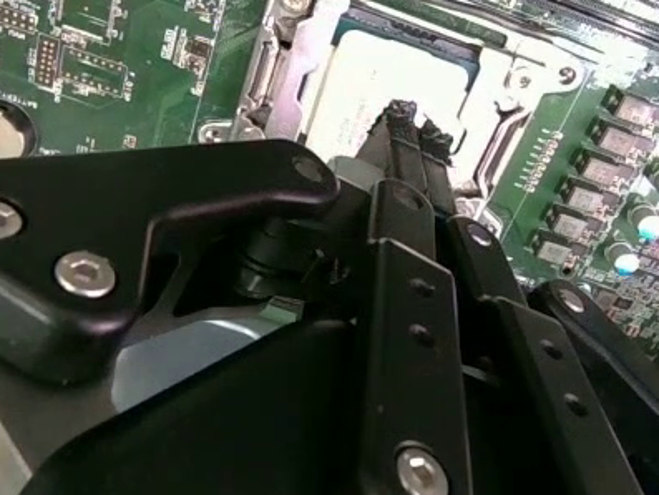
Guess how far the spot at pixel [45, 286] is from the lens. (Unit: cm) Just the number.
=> 6.9
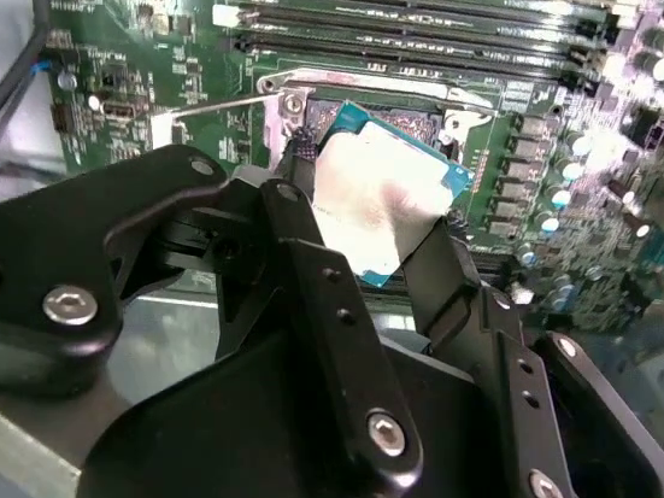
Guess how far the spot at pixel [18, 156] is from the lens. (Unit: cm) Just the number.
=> 24.2
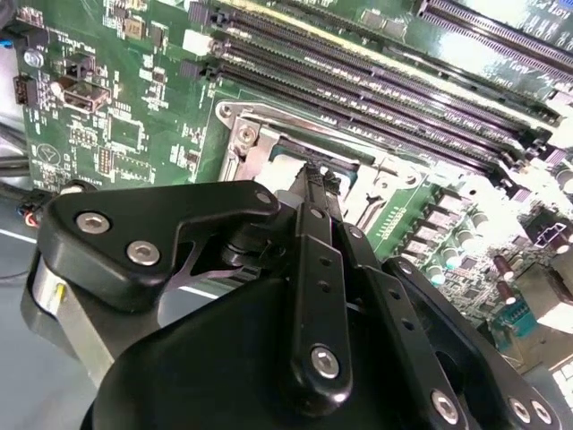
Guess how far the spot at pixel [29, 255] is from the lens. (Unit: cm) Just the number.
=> 20.8
